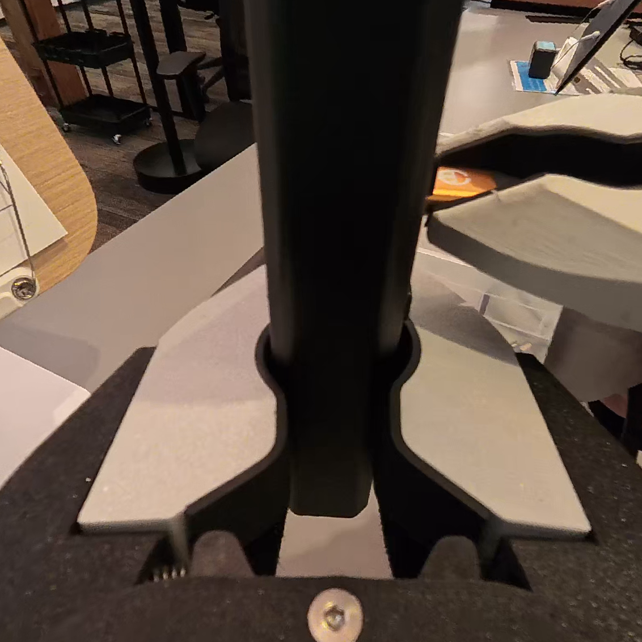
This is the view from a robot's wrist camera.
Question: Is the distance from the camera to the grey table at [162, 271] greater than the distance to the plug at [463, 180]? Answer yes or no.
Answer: Yes.

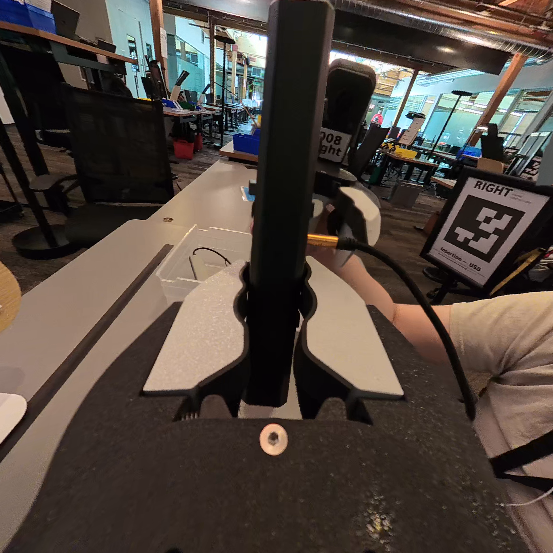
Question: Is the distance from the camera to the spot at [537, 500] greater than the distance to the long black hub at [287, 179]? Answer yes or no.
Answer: Yes.

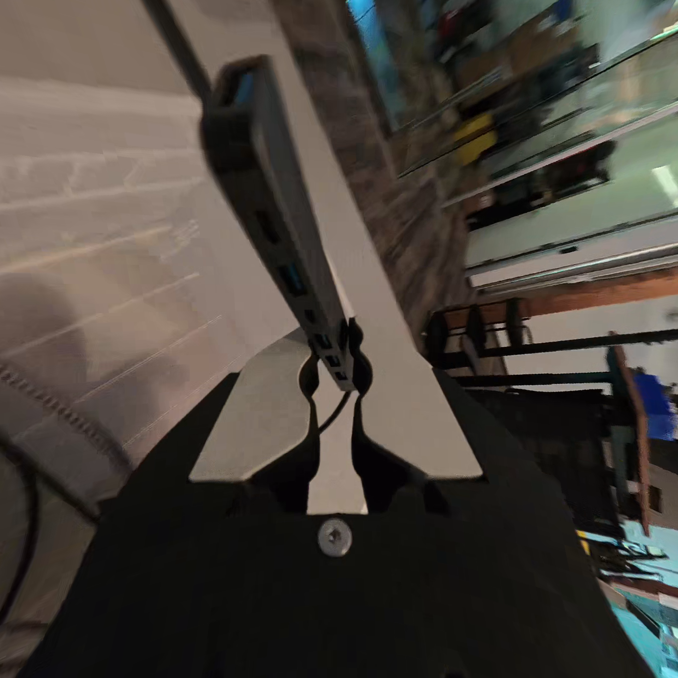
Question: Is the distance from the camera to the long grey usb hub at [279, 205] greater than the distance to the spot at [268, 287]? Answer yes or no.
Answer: No.

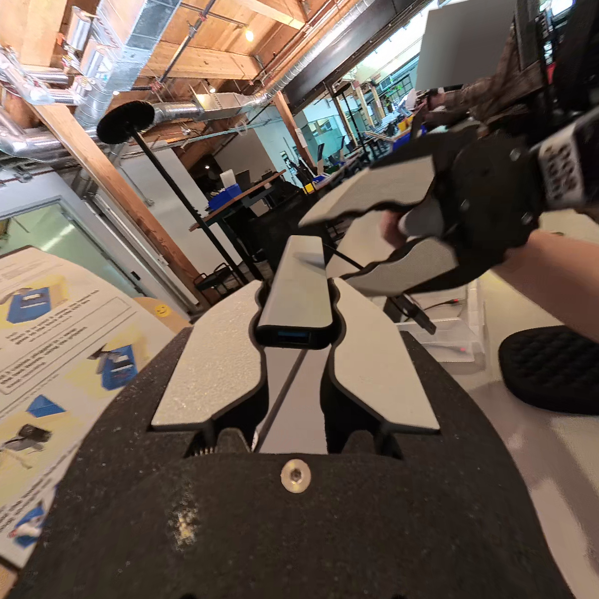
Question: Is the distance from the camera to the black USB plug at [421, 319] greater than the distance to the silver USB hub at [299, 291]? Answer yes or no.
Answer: Yes.

